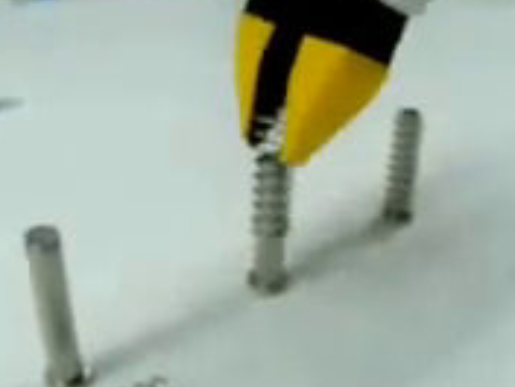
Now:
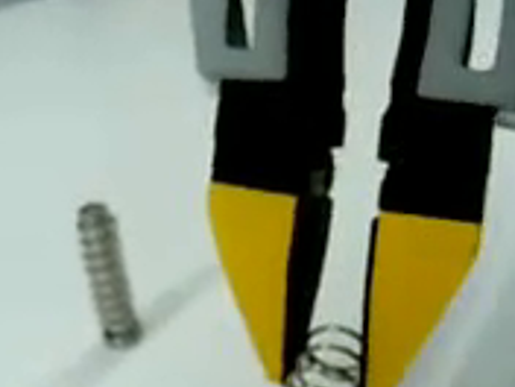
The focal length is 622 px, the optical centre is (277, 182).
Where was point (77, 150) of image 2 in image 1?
[226, 120]
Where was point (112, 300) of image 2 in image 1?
[269, 247]
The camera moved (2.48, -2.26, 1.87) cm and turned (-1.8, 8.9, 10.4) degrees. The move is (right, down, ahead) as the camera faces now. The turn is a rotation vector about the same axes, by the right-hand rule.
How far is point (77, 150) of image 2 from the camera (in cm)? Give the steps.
In image 1: (226, 120)
Lens distortion: too large to triangulate
Depth by eye ≈ 41.1 cm
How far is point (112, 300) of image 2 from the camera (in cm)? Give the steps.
In image 1: (269, 247)
Lens distortion: too large to triangulate
Depth by eye ≈ 22.5 cm
